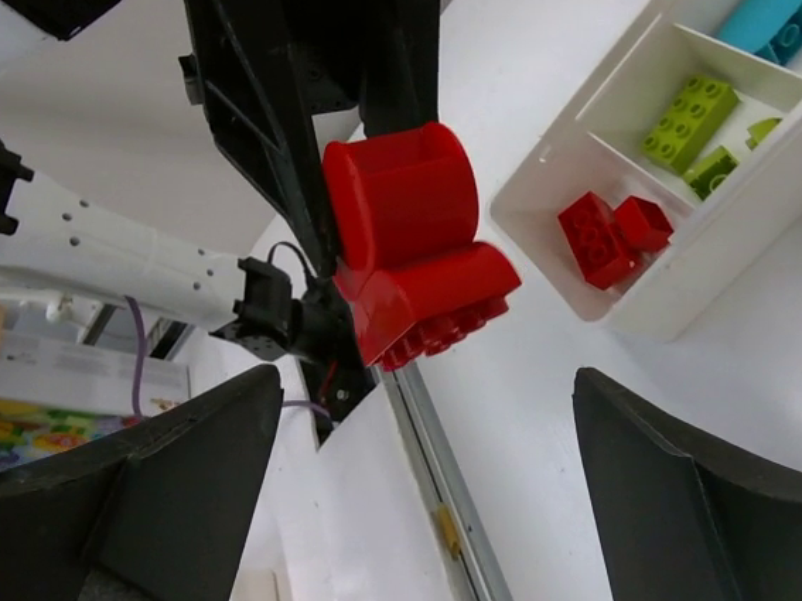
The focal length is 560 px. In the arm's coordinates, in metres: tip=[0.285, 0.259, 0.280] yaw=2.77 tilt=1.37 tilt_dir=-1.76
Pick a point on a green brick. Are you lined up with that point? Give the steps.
Green brick: pixel (703, 105)
Where the gripper would land if lowered vertically: (739, 476)
Gap right in the image ≈ 0.035 m (as if seen from straight overhead; perspective puts the point's pixel left of the landing spot)
Gap up in the image ≈ 0.240 m
Image right, in the arm's axes = (cos(yaw), sin(yaw)) = (cos(2.77), sin(2.77)) = (-0.932, 0.363)
Image up, in the arm's axes = (-sin(yaw), cos(yaw)) = (-0.363, -0.932)
Move = gap right × image right + gap up × image up = 0.035 × (-0.932, 0.363) + 0.240 × (-0.363, -0.932) = (-0.120, -0.211) m
Target = tip + move = (0.285, 0.259) + (-0.120, -0.211) = (0.165, 0.048) m
Length of the move = √((-0.120)² + (-0.211)²) = 0.243 m
Lined up (within 0.02 m)? 0.243 ≥ 0.02, so no
